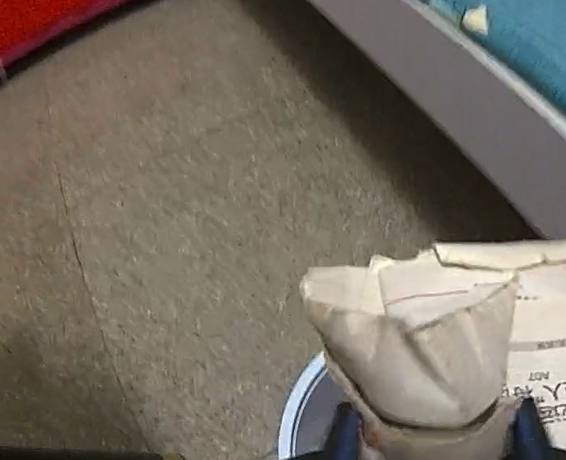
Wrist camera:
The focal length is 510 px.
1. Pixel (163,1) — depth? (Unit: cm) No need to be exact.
135 cm
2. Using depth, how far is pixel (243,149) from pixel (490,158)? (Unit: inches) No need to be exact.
22 in
